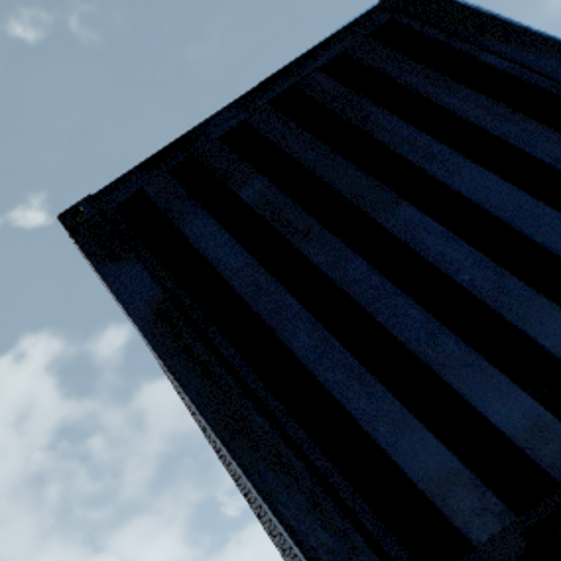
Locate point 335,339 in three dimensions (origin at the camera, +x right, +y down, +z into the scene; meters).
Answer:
(0.23, 0.26, 2.78)

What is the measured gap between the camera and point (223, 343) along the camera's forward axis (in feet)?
9.37

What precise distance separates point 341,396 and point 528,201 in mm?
1230

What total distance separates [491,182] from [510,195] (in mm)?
120

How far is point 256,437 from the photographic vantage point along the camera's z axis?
99.5 inches

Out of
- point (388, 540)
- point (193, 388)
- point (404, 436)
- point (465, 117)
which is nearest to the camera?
point (388, 540)

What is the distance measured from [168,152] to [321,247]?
1227mm

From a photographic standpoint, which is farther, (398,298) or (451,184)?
(451,184)

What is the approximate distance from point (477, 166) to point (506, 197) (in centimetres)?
24

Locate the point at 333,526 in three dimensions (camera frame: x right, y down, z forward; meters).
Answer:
(0.19, 0.89, 2.27)

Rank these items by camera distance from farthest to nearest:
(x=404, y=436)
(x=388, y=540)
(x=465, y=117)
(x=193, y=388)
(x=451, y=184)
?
(x=465, y=117), (x=451, y=184), (x=193, y=388), (x=404, y=436), (x=388, y=540)

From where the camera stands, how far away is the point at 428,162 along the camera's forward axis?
3310mm

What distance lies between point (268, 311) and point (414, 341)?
64 centimetres

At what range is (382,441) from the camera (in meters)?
2.46

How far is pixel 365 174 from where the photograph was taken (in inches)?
132

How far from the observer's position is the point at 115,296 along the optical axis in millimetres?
3125

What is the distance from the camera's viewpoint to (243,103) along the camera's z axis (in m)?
3.89

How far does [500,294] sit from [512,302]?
0.18 ft

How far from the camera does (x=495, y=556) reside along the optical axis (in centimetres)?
216

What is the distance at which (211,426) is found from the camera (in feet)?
8.50

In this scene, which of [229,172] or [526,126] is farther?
[229,172]

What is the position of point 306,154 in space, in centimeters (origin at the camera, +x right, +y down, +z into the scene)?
(12, -66, 351)

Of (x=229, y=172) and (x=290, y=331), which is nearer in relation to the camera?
(x=290, y=331)
